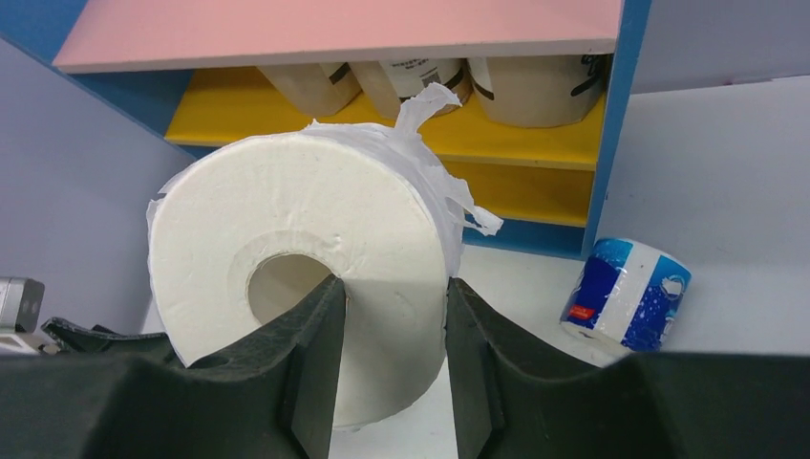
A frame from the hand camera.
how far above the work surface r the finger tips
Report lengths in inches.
17.7

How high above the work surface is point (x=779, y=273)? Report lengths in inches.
0.0

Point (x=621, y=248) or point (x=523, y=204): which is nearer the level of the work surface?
point (x=621, y=248)

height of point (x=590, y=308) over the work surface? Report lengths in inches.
4.1

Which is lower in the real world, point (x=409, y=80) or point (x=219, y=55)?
point (x=409, y=80)

